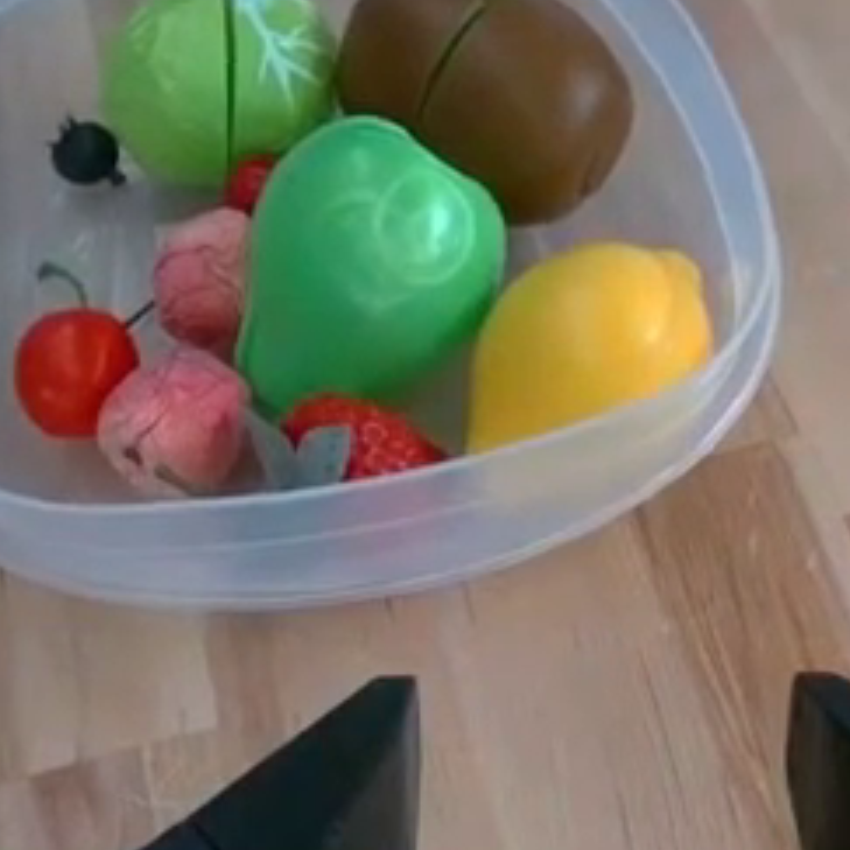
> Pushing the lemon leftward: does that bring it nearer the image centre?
Yes.
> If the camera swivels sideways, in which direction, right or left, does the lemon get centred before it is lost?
Right.
